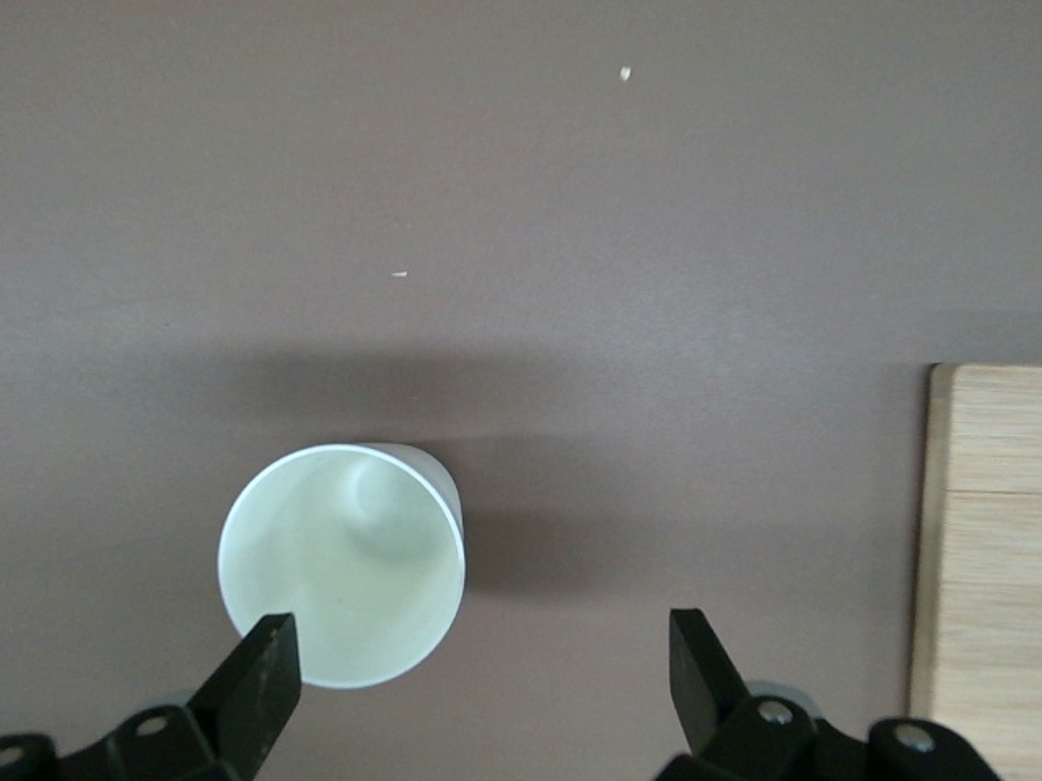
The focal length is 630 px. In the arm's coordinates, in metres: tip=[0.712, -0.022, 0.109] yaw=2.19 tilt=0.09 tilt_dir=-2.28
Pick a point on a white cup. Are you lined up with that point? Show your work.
White cup: at (342, 537)
Where the gripper would land: (503, 525)
Offset right in the picture ≈ -0.068 m
Offset up in the picture ≈ -0.004 m
Picture right, in the arm's axes = (cos(yaw), sin(yaw)) = (cos(2.19), sin(2.19)) = (-0.580, 0.814)
Picture up, in the arm's axes = (-sin(yaw), cos(yaw)) = (-0.814, -0.580)
Move = offset right × picture right + offset up × picture up = -0.068 × (-0.580, 0.814) + (-0.004) × (-0.814, -0.580) = (0.043, -0.053) m
Goal = tip + move = (0.712, -0.022) + (0.043, -0.053) = (0.755, -0.075) m
Length of the move = √(0.043² + (-0.053)²) = 0.068 m
Lined up (within 0.02 m)? 0.068 ≥ 0.02, so no
